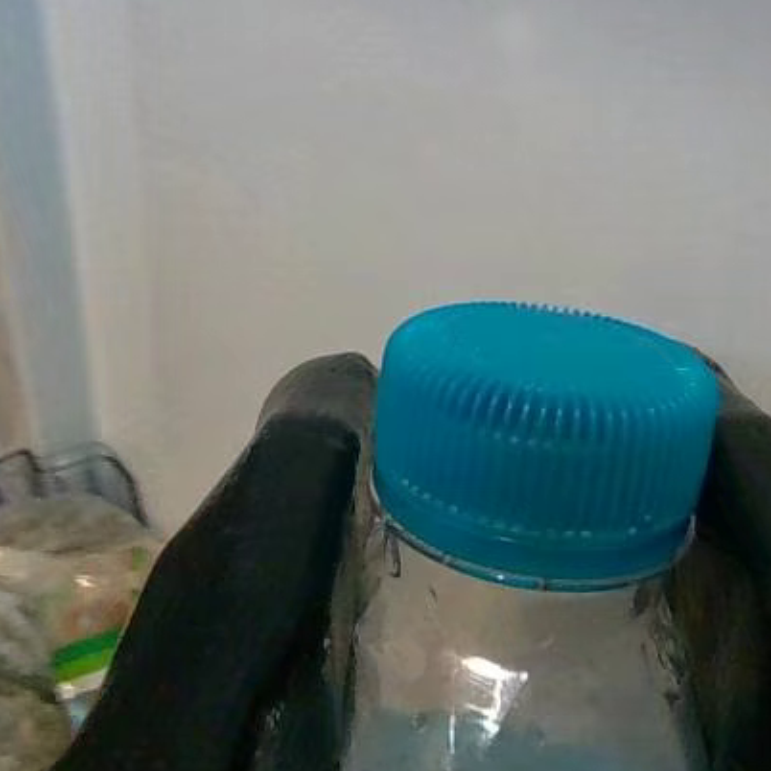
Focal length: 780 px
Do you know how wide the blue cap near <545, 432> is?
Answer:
~3.0 cm.
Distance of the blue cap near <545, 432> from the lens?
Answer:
~6.1 cm.
